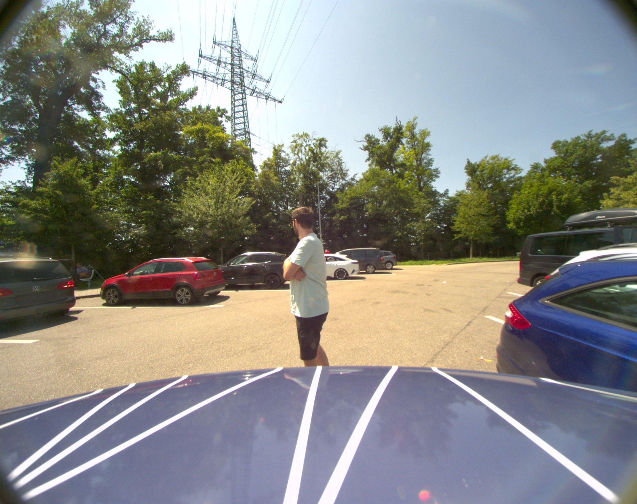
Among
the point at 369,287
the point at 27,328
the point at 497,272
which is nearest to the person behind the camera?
the point at 27,328

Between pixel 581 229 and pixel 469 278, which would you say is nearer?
pixel 581 229

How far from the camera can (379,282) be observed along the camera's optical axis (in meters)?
11.4

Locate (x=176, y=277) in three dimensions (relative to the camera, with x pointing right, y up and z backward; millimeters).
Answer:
(-4428, -725, -6921)

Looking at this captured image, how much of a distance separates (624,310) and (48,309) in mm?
9232

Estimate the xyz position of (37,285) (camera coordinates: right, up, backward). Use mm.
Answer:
(-6779, -736, -5381)

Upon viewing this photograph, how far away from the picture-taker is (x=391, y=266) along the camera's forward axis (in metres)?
17.2

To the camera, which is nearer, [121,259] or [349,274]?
[349,274]

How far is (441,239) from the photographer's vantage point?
34286mm

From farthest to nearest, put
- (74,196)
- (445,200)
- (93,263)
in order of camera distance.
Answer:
(445,200) → (93,263) → (74,196)

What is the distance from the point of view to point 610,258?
10.5 ft

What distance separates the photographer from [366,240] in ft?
95.1

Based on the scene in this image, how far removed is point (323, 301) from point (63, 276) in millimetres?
7718

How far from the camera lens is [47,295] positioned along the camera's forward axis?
17.6 ft

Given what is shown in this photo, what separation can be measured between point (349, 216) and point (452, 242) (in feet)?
61.6

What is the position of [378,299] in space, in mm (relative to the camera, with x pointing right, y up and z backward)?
(1953, -1509, -7490)

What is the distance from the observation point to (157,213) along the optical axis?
66.8 feet

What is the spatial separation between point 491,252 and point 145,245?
177 feet

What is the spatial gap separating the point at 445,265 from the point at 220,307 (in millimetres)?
19665

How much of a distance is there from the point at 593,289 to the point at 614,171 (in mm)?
71583

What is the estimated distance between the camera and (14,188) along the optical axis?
18.2 meters

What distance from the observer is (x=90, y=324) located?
5742 millimetres

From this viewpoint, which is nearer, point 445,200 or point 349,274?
point 349,274
